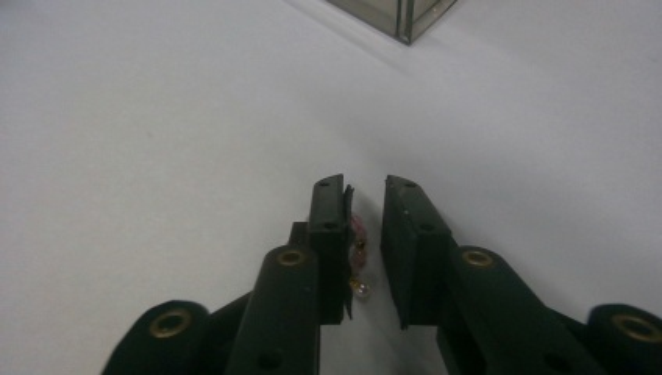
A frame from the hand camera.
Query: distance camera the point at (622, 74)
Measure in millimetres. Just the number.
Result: 132
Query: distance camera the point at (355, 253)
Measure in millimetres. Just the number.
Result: 105
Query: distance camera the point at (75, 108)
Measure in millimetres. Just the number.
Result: 152
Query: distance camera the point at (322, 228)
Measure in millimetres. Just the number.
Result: 75
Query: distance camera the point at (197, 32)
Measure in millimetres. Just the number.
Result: 167
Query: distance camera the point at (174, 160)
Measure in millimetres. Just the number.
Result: 134
